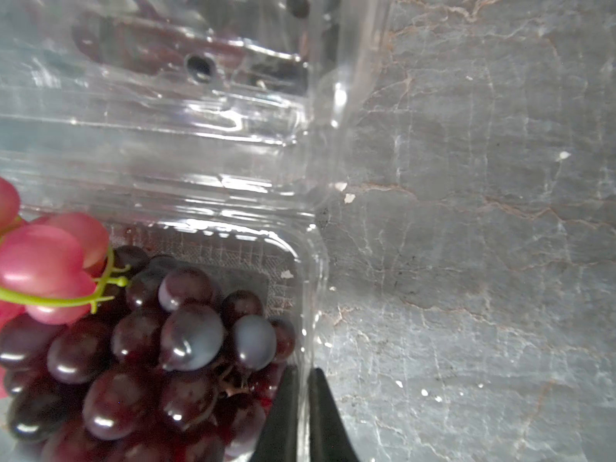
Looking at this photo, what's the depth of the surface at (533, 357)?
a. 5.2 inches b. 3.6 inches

a

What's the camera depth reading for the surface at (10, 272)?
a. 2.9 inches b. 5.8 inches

a

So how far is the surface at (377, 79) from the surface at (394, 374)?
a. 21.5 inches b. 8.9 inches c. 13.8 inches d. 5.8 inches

d

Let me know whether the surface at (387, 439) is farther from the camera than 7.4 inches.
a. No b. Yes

a

